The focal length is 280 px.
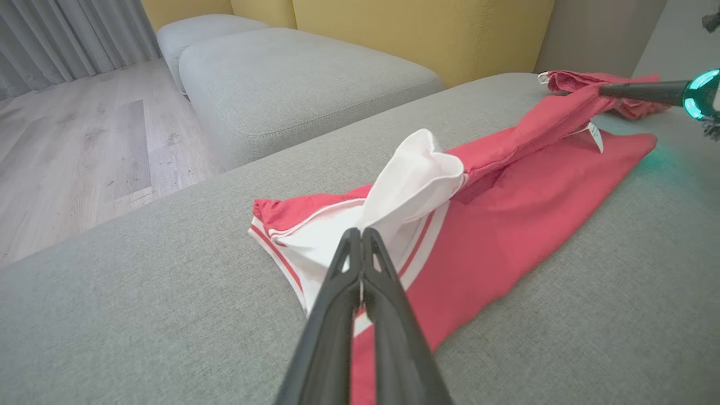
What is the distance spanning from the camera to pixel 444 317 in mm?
176

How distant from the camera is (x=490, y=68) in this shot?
701mm

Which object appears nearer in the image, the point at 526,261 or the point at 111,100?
the point at 526,261

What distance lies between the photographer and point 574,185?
9.98 inches

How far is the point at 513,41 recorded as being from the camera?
0.683 m

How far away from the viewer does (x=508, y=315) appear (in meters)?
0.187

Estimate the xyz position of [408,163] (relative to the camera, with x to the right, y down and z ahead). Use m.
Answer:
(0.025, -0.026, 0.143)

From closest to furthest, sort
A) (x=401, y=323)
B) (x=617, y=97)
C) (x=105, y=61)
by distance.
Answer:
(x=401, y=323) → (x=617, y=97) → (x=105, y=61)

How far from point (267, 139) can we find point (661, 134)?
2.006 ft

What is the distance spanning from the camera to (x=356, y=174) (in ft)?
1.005

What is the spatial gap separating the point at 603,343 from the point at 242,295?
255 mm

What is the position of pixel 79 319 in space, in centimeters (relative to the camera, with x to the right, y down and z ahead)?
(-22.1, 8.3, 20.4)

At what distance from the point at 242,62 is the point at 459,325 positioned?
0.889m

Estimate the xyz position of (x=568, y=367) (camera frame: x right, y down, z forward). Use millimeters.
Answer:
(131, 96, 166)

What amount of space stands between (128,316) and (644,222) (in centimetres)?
44.8

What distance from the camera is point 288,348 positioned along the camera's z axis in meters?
0.178

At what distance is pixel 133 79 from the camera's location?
214.0cm

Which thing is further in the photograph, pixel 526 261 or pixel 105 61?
pixel 105 61

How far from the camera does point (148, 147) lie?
1232mm

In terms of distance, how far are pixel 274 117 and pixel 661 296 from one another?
581 mm

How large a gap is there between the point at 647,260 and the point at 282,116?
0.558 metres

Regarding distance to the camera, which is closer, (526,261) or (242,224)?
(526,261)

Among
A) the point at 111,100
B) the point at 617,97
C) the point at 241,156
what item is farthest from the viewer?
the point at 111,100
